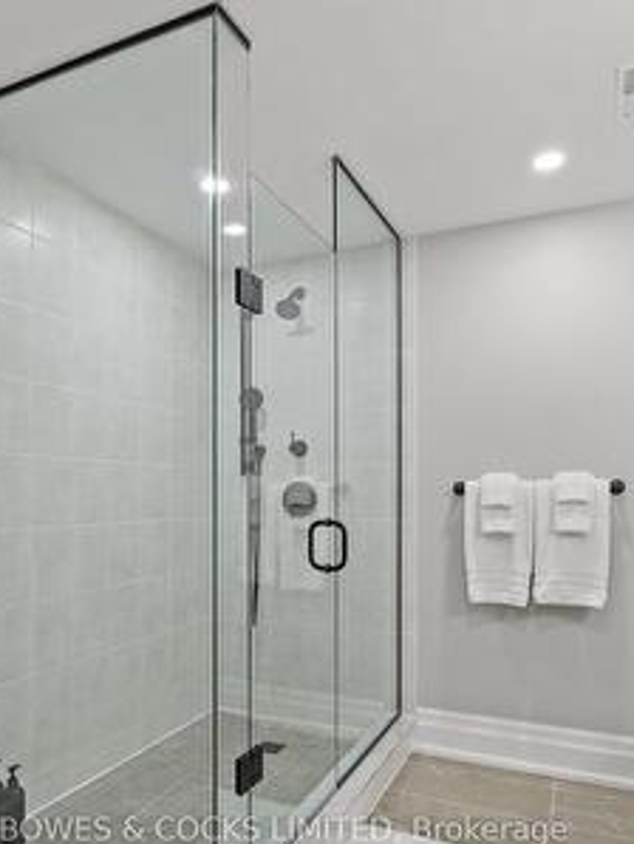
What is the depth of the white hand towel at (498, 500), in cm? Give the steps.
Endpoints: (500, 472), (495, 535)
Real span ≈ 26.2 cm
Span in pixels = √((500 - 495)² + (535 - 472)²) = 63 px
Focal length ≈ 670 px
Distance from the camera = focal length × real span / span in pixels = 670 × 26.2 / 63 = 278.6 cm
